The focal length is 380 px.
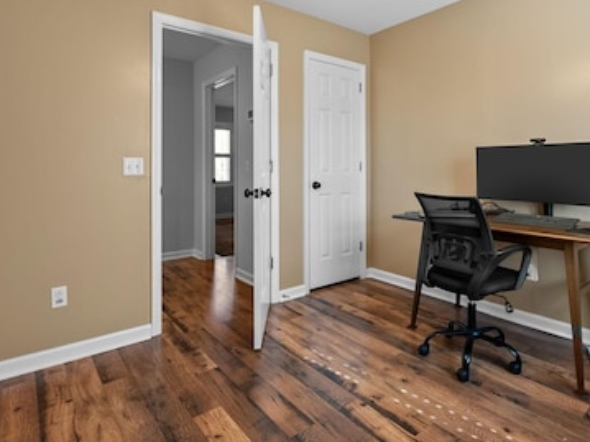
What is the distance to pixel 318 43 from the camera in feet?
10.9

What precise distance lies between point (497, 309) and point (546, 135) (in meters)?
1.35

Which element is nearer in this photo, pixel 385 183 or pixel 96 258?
pixel 96 258

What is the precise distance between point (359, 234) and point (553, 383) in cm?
214

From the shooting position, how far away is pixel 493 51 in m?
2.59

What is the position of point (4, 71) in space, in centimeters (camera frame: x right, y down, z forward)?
(-154, -83, 223)

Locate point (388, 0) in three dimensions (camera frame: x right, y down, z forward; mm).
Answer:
(777, -1806, 2854)

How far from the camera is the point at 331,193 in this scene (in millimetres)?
3578

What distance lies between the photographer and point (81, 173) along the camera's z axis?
2482mm

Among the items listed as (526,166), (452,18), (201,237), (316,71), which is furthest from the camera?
(201,237)

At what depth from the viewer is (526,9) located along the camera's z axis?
7.72 feet

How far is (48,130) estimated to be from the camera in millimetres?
2367

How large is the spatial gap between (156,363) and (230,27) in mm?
2358

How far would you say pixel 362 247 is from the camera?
3853mm

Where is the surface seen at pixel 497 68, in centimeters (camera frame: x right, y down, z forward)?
(155, -117, 259)

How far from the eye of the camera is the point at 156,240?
8.97ft

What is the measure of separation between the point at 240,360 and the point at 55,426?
0.86 metres

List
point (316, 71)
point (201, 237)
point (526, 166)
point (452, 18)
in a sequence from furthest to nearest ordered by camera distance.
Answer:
point (201, 237)
point (316, 71)
point (452, 18)
point (526, 166)

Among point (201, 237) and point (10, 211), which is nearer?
point (10, 211)

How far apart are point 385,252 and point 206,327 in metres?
1.77

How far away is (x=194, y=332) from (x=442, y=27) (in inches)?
121

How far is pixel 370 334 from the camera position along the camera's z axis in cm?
262
